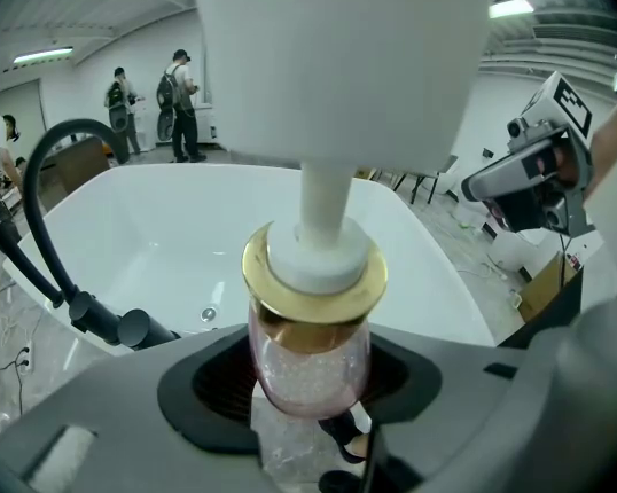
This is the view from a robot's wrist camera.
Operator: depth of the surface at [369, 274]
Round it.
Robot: Approximately 3 in
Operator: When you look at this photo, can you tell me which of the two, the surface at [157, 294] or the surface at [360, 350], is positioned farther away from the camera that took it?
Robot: The surface at [157, 294]
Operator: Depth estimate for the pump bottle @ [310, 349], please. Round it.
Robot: Approximately 3 in
